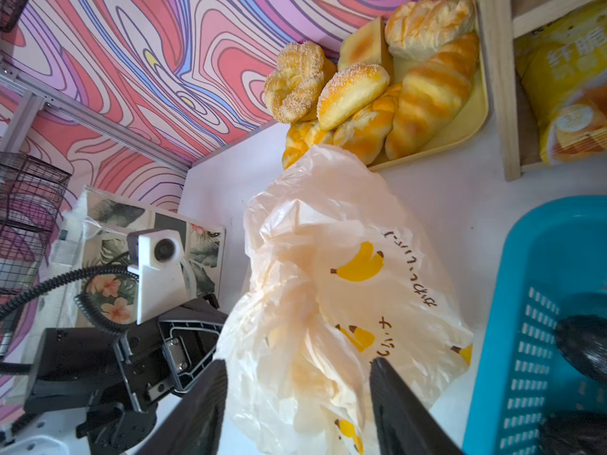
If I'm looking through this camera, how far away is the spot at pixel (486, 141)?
~11.1 in
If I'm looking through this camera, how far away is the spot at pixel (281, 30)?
~16.8 in
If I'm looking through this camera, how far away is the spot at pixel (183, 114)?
~25.5 in
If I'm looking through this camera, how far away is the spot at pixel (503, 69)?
~6.0 in
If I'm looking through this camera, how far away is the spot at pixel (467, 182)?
~11.1 in
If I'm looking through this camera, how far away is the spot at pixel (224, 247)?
~21.9 in
